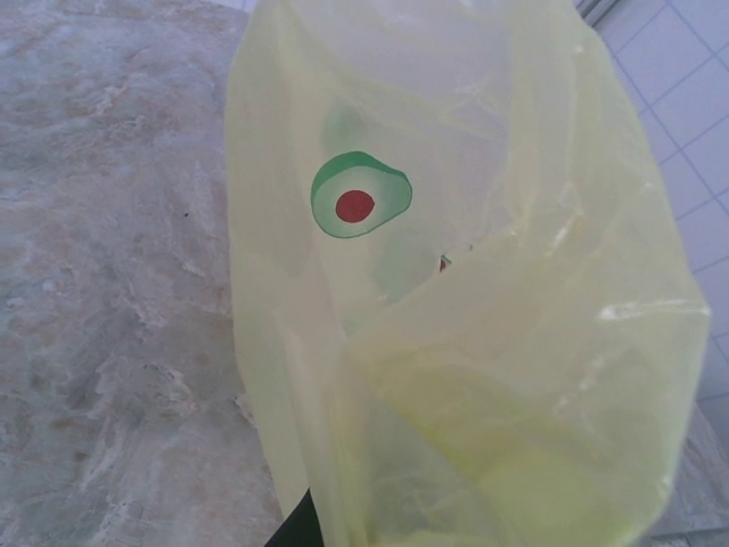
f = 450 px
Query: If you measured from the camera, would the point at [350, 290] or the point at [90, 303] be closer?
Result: The point at [350, 290].
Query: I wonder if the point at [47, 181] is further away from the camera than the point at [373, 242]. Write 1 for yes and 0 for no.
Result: 1
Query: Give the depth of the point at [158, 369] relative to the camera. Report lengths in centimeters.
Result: ~23.6 centimeters.
